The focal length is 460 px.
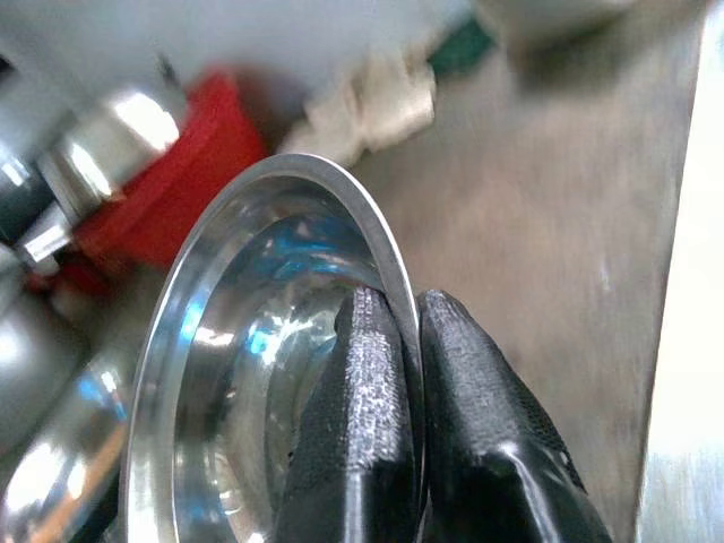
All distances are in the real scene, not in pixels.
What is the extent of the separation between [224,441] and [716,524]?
15.9 centimetres

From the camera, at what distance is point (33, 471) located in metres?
0.358

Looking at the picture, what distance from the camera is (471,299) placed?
0.744ft

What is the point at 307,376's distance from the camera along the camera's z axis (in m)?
0.166

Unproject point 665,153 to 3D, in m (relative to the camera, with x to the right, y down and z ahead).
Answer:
(0.138, -0.052, 0.204)

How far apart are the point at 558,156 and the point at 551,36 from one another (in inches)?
4.09

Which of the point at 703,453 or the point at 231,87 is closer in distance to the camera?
the point at 703,453

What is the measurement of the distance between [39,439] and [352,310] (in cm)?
40.7

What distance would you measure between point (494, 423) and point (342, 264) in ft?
0.331

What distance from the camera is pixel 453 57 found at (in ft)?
1.370

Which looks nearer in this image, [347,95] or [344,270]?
[344,270]

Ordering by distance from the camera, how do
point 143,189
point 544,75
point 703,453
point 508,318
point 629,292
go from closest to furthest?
1. point 703,453
2. point 629,292
3. point 508,318
4. point 544,75
5. point 143,189

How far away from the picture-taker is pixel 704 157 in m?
0.190

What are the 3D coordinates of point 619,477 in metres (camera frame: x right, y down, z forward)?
(0.080, 0.064, 0.140)

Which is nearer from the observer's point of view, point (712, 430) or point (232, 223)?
point (712, 430)

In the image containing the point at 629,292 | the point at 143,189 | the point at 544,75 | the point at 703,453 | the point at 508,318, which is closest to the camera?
the point at 703,453

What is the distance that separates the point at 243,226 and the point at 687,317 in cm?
16.1

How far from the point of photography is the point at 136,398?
0.186 metres

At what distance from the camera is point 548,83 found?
11.86 inches

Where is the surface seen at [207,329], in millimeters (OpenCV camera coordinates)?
(-63, 26, 194)

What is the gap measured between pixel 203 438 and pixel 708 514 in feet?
0.550

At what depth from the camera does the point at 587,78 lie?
0.277 meters

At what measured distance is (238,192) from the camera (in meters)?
0.163
